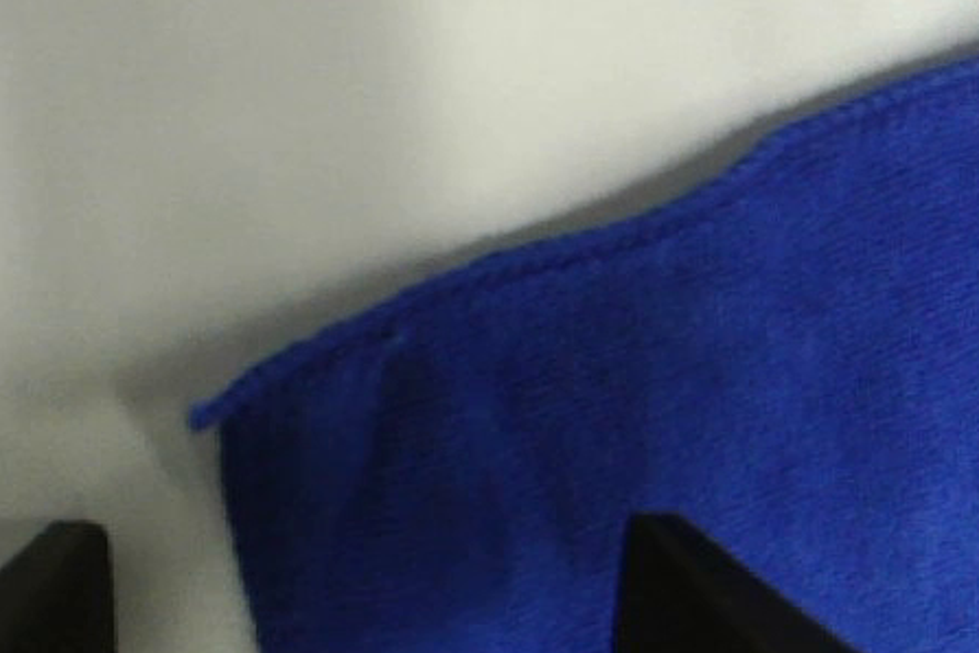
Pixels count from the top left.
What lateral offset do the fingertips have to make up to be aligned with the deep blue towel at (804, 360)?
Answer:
I'd say 0.055 m to the right.
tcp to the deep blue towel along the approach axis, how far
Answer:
Around 0.020 m to go.
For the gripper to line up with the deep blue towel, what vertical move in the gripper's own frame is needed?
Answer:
Moving 0.020 m up aligns it.
